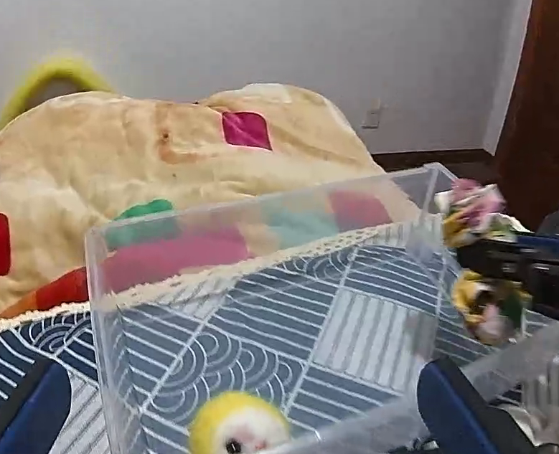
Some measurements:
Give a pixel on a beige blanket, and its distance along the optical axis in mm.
(158, 150), 663 mm
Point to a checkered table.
There isn't a checkered table in this view.
